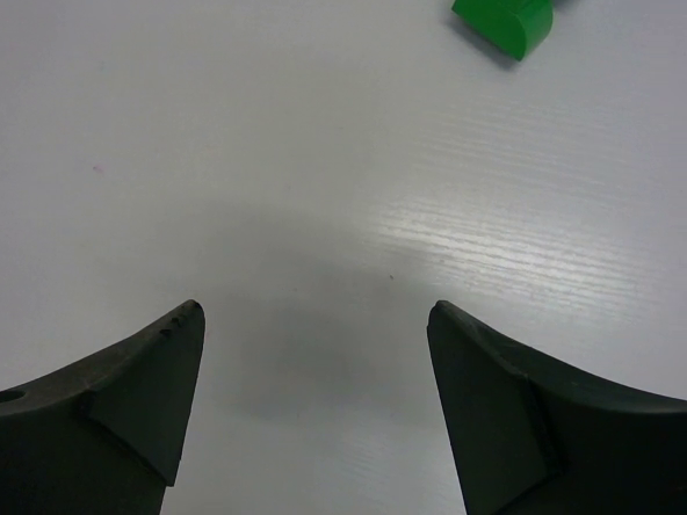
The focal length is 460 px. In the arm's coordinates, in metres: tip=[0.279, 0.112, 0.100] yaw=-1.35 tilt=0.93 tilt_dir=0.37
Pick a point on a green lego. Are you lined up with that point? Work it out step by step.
Green lego: pixel (503, 1)
Where the gripper would land if it went straight down: (354, 294)
Gap right in the picture ≈ 0.079 m
Gap up in the picture ≈ 0.145 m
Picture right, in the arm's axes = (cos(yaw), sin(yaw)) = (cos(-1.35), sin(-1.35)) = (0.219, -0.976)
Picture up, in the arm's axes = (-sin(yaw), cos(yaw)) = (0.976, 0.219)
Move = gap right · picture right + gap up · picture up = 0.079 · (0.219, -0.976) + 0.145 · (0.976, 0.219) = (0.159, -0.045) m
Goal = tip + move = (0.279, 0.112) + (0.159, -0.045) = (0.438, 0.067) m
Length of the move = √(0.159² + (-0.045)²) = 0.165 m
Lined up (within 0.02 m)? 0.165 ≥ 0.02, so no
